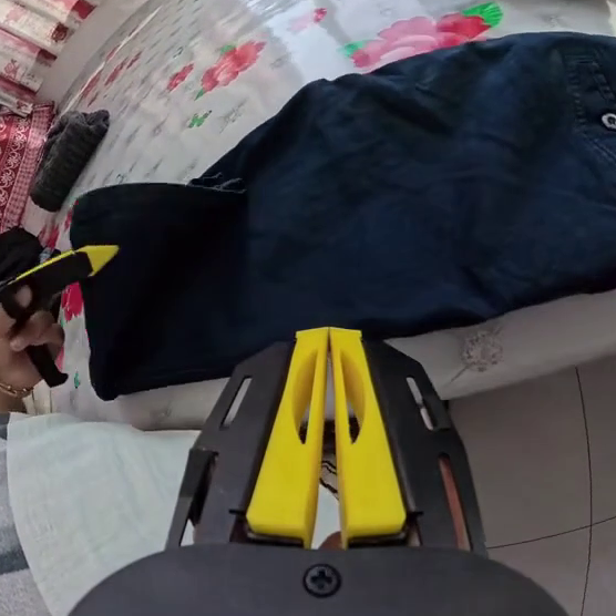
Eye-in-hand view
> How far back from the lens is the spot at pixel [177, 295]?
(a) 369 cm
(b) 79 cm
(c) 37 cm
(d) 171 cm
(c) 37 cm
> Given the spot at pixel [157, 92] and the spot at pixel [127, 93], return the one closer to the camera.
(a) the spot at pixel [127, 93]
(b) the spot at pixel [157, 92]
(b) the spot at pixel [157, 92]
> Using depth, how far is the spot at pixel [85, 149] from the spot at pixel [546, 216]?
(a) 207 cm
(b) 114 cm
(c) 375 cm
(b) 114 cm
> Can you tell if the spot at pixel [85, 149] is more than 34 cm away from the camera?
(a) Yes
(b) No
(a) Yes
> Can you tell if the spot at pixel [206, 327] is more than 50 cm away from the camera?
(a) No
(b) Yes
(a) No
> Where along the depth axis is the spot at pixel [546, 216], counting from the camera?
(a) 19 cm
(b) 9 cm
(a) 19 cm
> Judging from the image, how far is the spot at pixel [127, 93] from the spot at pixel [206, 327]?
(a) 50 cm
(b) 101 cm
(b) 101 cm
